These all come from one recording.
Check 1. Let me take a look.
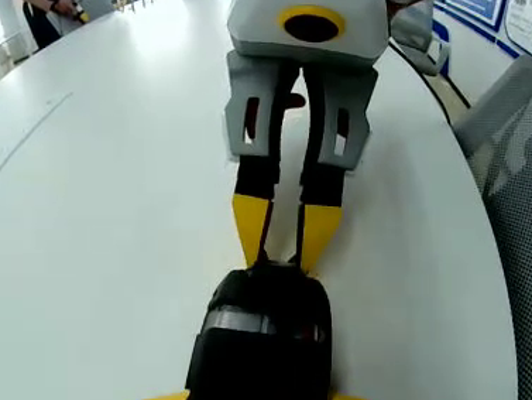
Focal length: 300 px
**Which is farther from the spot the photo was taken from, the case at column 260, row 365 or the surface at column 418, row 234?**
The surface at column 418, row 234.

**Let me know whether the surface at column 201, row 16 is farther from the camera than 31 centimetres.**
Yes.

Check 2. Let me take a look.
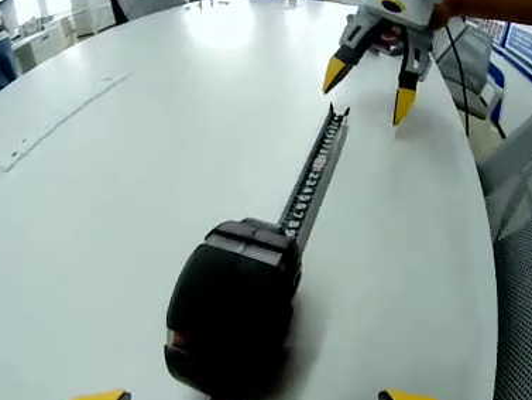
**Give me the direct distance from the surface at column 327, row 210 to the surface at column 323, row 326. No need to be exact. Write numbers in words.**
Ten centimetres.

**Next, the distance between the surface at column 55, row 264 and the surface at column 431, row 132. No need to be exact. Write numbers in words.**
Forty-seven centimetres.

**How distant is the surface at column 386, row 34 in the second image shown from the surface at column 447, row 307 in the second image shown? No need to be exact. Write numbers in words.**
Thirty-three centimetres.

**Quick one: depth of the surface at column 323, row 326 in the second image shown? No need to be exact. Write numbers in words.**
Eighteen centimetres.

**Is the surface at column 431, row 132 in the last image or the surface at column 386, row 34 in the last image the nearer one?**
The surface at column 386, row 34 in the last image.

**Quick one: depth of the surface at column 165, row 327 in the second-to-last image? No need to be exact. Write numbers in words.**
Sixteen centimetres.

